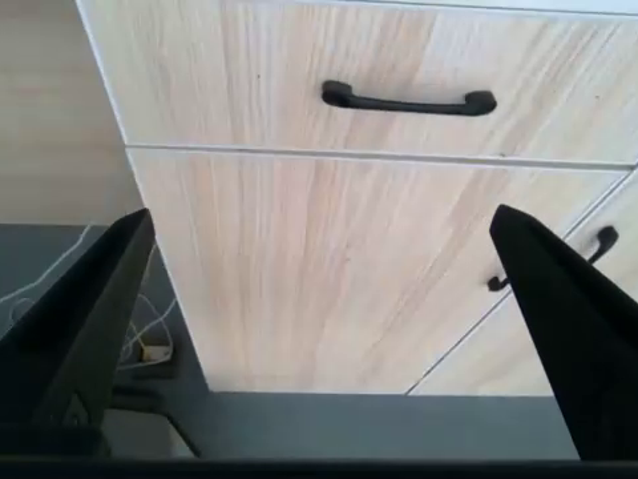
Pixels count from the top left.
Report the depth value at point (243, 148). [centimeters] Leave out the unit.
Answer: 37.9
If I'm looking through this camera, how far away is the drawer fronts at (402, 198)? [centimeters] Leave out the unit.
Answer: 46.6
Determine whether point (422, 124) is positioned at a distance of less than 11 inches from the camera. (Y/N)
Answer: N
